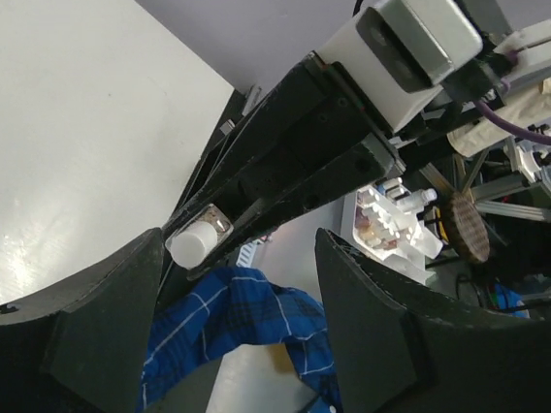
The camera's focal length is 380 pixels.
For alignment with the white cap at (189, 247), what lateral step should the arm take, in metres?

Left by 0.022 metres

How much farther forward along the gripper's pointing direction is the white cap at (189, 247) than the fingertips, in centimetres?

0.6 centimetres

